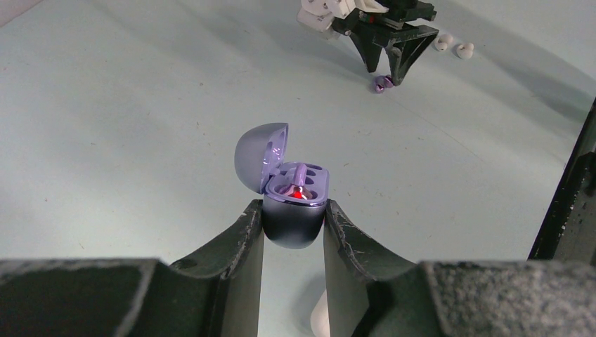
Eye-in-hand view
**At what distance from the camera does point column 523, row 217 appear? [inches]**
15

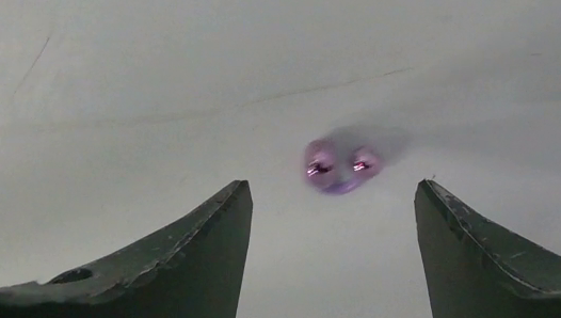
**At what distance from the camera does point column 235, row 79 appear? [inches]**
7

